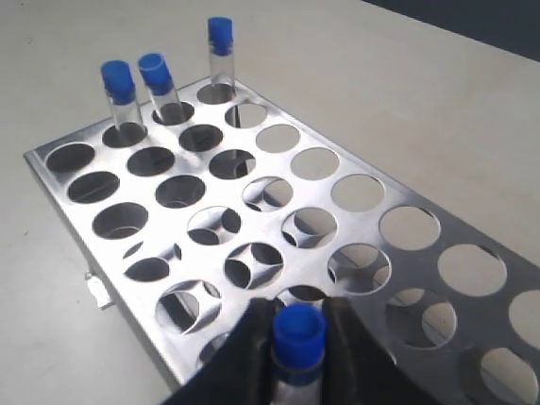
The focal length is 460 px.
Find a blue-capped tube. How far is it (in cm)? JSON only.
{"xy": [154, 70], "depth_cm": 19.8}
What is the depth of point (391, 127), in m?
0.356
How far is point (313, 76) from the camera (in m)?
0.417
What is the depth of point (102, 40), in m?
0.497
